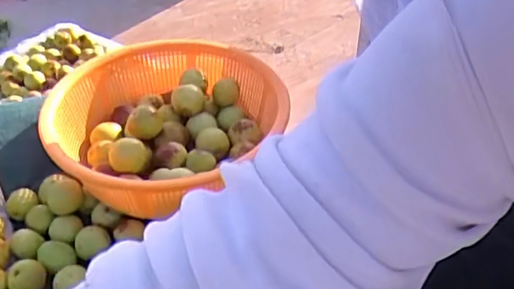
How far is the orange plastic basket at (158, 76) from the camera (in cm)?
60.7
